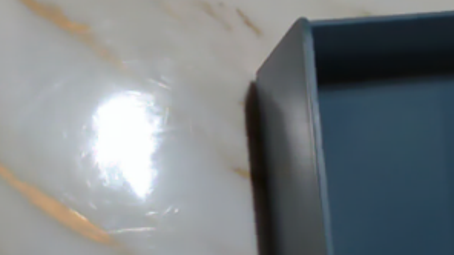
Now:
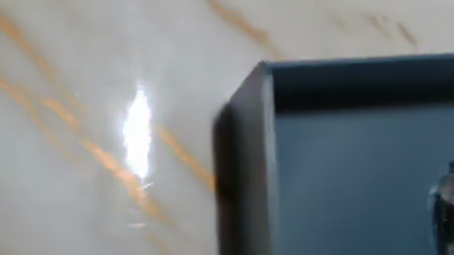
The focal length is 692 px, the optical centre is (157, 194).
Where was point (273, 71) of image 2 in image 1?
moved
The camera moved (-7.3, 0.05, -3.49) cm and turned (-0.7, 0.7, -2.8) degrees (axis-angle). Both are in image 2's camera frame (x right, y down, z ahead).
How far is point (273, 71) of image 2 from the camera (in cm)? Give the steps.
Same point in image 1: it moved, so can't triangulate
Depth ≈ 24.0 cm
